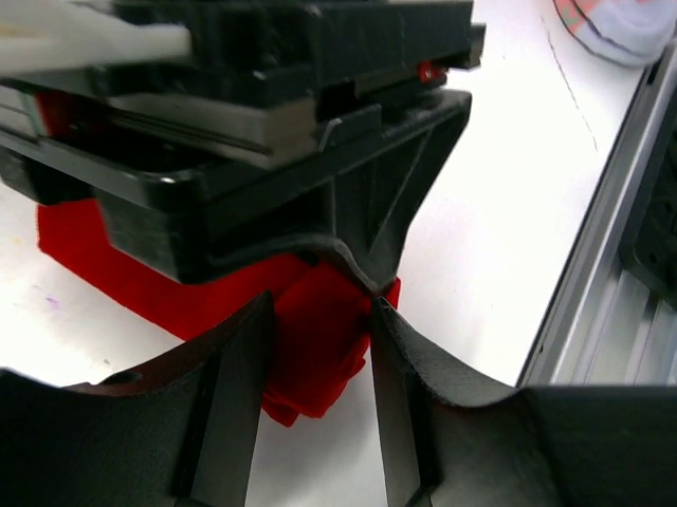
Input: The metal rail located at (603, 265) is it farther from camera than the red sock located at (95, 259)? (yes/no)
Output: Yes.
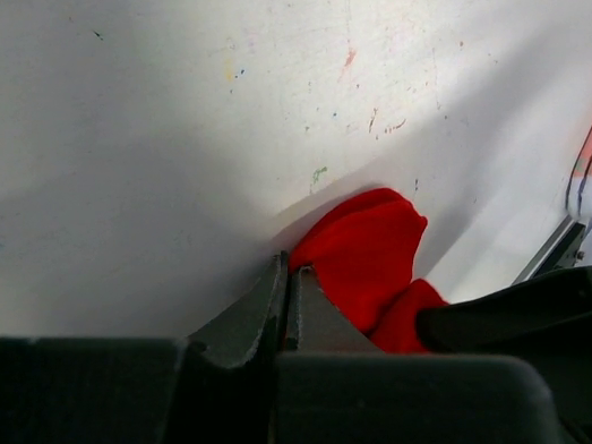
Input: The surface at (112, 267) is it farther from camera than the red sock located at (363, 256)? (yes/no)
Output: No.
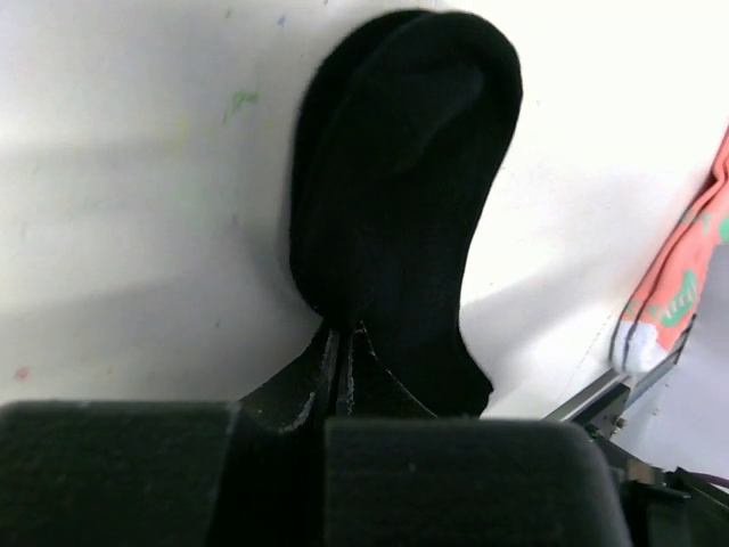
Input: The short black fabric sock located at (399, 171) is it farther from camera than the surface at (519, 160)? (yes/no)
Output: No.
